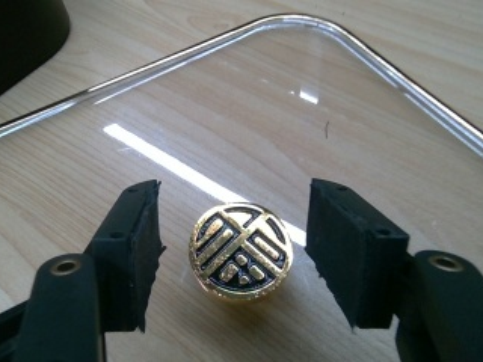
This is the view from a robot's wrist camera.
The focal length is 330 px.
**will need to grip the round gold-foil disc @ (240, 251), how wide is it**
3.2 cm

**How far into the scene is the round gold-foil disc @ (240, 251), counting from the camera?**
10.3 cm

